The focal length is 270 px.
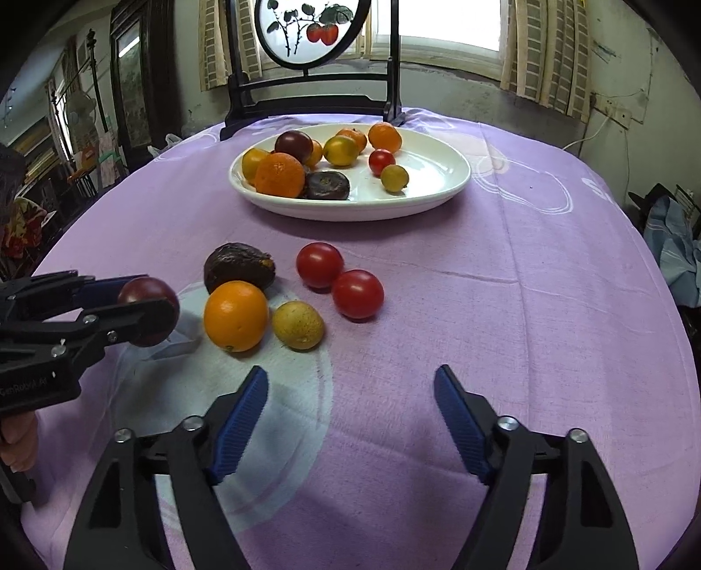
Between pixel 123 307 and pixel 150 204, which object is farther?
pixel 150 204

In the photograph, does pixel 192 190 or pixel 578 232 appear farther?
pixel 192 190

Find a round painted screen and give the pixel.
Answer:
(314,30)

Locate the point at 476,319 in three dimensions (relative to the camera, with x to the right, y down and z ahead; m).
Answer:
(0.078, 0.013, 0.156)

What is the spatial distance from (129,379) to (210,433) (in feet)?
0.395

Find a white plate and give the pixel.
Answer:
(433, 193)

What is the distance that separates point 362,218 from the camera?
190 mm

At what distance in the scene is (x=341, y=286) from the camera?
0.149 meters

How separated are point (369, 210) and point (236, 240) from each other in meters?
0.115

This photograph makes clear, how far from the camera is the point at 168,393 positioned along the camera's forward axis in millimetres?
124

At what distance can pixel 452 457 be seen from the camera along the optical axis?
0.105 m

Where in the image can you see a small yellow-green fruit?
(298, 324)

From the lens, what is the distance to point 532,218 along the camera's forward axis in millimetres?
224

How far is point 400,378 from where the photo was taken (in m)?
0.134

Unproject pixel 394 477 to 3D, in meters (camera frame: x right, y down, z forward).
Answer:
(0.019, 0.080, 0.101)

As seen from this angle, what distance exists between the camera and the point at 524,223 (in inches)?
8.63

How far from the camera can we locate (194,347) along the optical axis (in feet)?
0.480

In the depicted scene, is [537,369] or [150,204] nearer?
[537,369]

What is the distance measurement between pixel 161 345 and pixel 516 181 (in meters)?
0.402

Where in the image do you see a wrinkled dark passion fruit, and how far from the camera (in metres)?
(239, 265), 0.145 metres
